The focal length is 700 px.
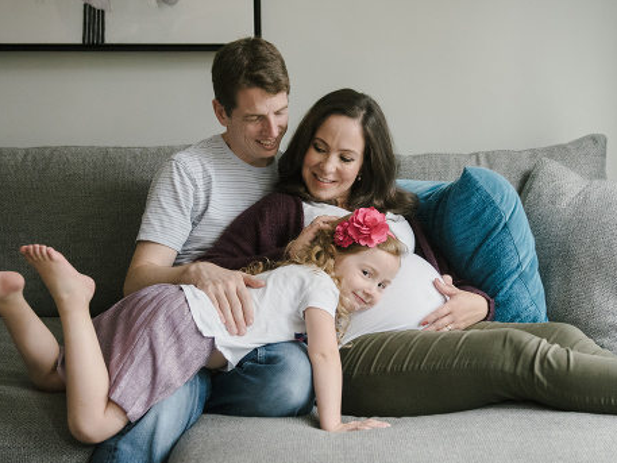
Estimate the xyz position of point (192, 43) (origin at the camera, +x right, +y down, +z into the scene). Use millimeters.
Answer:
(-366, -595, 2267)

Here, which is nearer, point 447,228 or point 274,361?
point 274,361

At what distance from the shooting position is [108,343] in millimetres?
1415

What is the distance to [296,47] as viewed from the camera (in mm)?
2313

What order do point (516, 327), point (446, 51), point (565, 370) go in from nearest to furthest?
point (565, 370) < point (516, 327) < point (446, 51)

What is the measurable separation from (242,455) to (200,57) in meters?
1.49

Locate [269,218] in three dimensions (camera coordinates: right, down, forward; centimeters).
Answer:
(-9, -3, 168)

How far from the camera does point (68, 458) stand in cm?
129

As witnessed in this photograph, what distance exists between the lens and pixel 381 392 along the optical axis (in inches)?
56.5

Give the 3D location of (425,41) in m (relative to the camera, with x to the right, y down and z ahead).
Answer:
(0.39, -0.63, 2.32)

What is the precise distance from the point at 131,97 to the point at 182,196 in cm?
77

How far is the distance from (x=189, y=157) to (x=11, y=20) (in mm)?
932

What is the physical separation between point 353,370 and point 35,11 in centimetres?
156

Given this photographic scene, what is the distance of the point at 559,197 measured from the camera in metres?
1.78

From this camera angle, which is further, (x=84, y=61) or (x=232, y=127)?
(x=84, y=61)

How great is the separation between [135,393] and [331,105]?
0.83m

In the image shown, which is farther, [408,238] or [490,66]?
[490,66]

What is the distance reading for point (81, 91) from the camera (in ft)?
7.68

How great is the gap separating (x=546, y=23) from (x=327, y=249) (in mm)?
1280

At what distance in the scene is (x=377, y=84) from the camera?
7.66 ft

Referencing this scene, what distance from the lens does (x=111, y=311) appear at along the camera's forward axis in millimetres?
1502

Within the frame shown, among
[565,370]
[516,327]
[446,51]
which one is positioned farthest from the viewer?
[446,51]

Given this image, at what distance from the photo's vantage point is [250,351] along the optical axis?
57.2 inches
